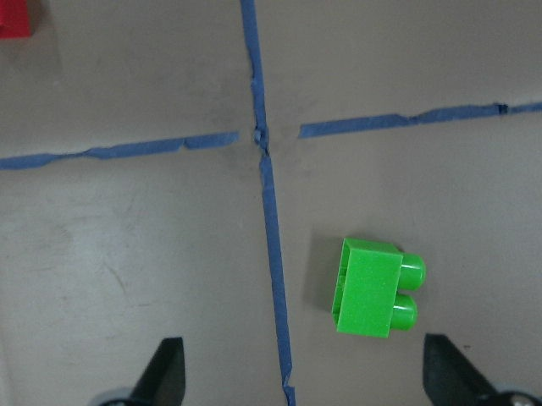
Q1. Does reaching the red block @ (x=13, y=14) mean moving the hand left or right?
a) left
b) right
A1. a)

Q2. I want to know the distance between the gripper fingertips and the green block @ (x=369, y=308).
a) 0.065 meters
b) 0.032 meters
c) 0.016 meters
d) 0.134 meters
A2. d)

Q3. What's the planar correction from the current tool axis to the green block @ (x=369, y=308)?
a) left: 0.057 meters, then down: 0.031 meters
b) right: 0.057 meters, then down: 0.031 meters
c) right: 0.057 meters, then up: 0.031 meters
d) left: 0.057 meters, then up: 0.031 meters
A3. b)

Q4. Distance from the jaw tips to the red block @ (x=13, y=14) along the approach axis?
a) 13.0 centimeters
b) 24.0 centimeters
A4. a)

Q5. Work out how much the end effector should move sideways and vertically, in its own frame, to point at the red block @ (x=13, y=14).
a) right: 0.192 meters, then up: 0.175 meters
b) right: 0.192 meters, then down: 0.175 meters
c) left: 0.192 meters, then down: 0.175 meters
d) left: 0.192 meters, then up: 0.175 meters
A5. d)

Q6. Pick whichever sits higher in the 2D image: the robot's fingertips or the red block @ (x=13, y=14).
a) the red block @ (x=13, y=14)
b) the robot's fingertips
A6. a)

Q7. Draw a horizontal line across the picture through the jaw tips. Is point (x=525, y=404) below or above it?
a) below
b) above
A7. a)

